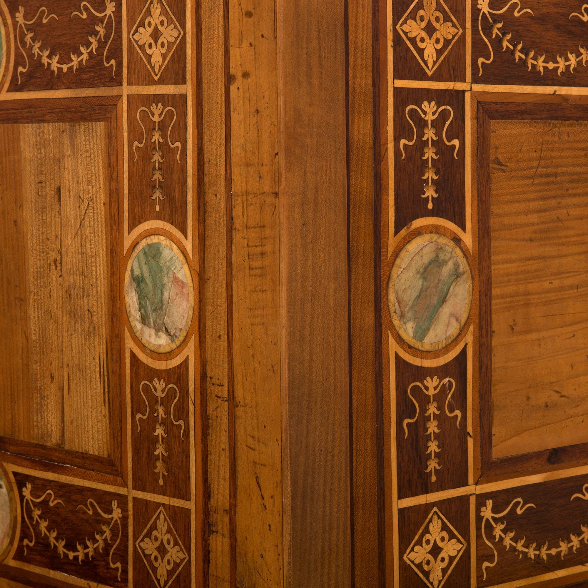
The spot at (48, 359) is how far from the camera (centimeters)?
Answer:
75.0
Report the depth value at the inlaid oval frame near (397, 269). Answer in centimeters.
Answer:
66.4
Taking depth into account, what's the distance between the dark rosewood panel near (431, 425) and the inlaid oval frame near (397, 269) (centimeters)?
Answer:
11.0
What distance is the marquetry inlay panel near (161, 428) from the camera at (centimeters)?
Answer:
69.2
